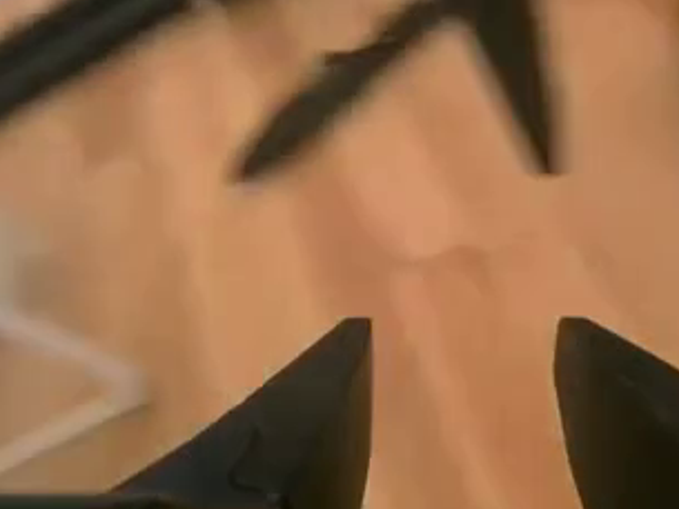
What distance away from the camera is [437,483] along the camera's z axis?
30.3 cm

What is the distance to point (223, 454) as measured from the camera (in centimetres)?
6.5

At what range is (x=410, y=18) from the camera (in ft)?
1.390

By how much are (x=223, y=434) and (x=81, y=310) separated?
401 mm

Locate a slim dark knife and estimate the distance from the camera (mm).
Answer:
(339,85), 418 mm

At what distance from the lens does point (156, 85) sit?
51.9 cm

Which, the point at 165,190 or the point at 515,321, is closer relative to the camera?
the point at 515,321

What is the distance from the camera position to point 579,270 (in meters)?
0.316

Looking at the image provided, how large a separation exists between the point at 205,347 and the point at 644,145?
24.5 cm

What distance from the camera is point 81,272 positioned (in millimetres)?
461

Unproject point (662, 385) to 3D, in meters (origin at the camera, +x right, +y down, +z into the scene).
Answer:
(0.036, 0.015, 0.079)

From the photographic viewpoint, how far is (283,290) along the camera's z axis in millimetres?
385

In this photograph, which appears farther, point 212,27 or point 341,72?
point 212,27

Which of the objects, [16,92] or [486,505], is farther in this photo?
[16,92]

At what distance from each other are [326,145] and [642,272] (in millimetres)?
196

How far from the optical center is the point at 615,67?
0.356 m

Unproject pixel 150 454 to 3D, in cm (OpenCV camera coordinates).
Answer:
(-9.3, 10.0, 37.4)

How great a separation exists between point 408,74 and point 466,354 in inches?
7.08
